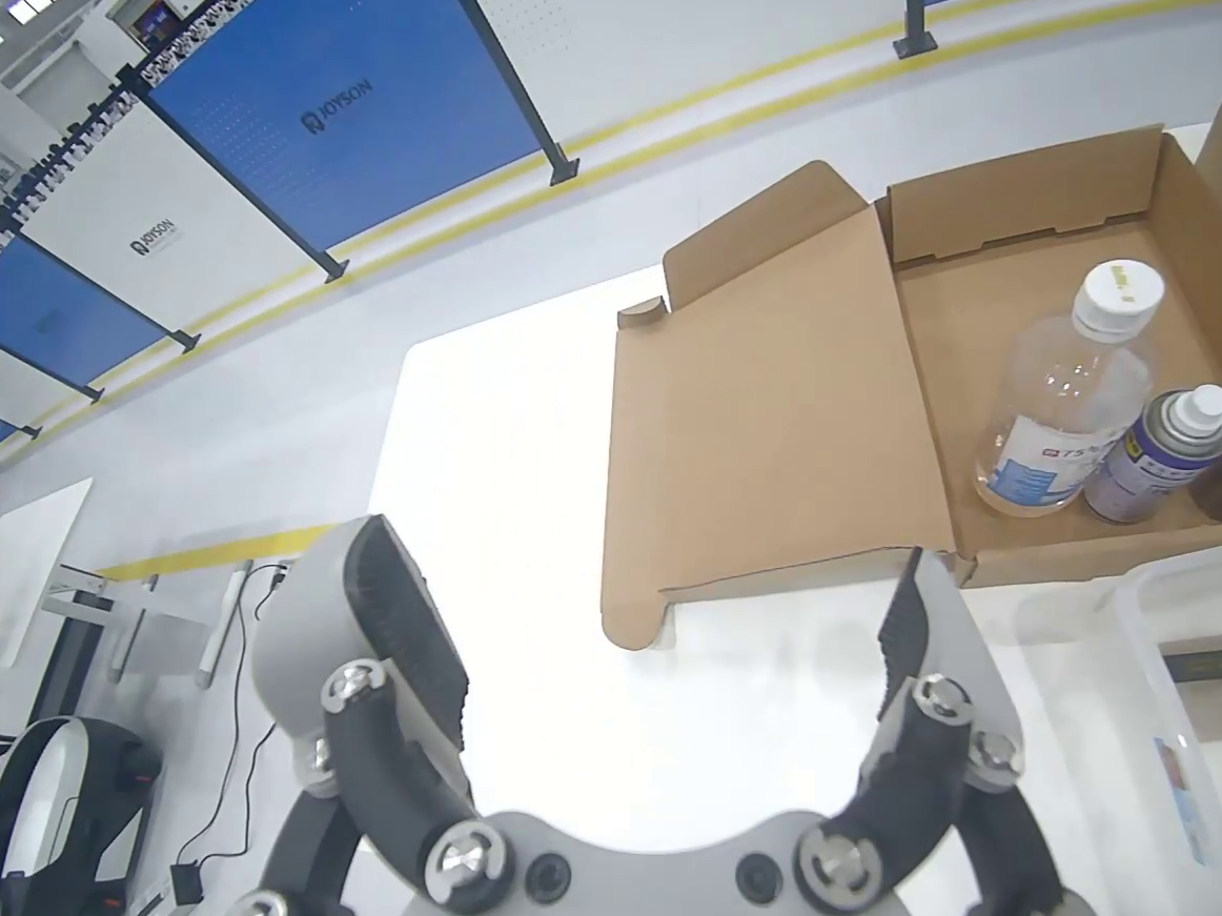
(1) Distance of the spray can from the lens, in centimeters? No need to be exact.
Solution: 23cm
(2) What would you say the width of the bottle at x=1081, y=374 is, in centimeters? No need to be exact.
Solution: 6cm
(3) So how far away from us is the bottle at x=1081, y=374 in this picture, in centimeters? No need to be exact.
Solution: 22cm
